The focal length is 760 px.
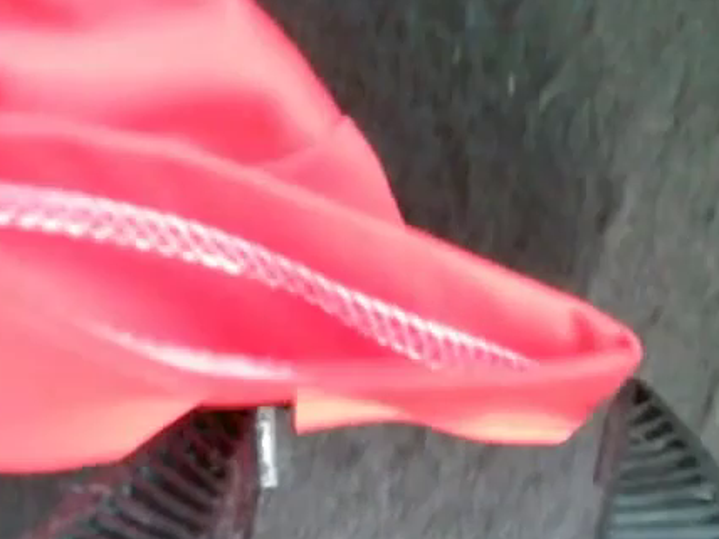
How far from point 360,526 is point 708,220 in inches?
3.51

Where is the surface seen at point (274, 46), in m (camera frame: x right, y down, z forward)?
(-0.014, -0.037, 0.125)

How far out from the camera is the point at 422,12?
13.2 cm

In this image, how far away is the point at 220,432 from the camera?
114 mm

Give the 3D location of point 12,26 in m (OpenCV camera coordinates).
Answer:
(-0.056, -0.039, 0.122)

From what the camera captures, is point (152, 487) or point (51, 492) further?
point (51, 492)

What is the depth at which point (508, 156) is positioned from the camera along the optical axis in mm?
138

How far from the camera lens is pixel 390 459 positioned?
0.488ft

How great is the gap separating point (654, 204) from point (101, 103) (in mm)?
99

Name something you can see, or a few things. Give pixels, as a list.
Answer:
- red shirt (125, 229)

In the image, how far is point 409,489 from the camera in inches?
5.91

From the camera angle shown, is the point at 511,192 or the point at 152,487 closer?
the point at 152,487

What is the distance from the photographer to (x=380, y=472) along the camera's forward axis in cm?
14.9

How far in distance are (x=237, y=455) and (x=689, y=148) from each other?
3.80 inches

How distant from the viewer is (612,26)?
0.441 feet

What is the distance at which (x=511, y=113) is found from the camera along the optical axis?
13.6cm

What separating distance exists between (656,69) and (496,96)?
0.029m
